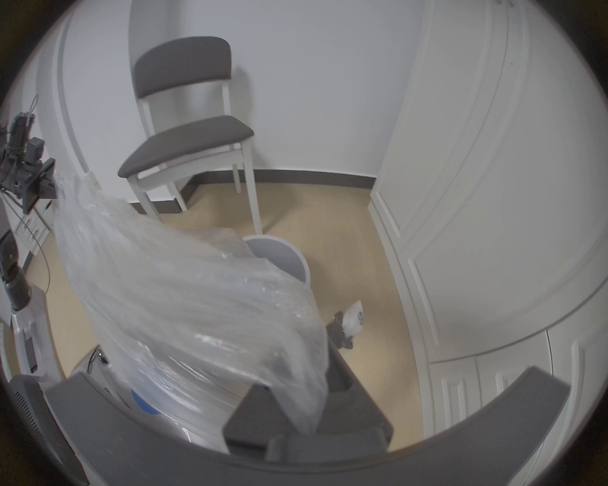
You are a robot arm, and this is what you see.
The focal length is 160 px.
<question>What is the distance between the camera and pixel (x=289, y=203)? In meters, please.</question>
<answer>0.878 meters.</answer>
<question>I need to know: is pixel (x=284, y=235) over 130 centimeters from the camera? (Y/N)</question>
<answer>N</answer>
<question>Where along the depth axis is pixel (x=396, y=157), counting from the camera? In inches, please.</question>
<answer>Around 22.7 inches.</answer>
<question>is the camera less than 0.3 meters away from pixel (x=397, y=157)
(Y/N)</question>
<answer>N</answer>
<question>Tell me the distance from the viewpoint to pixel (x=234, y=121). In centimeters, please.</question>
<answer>Depth: 44.7 centimeters.</answer>
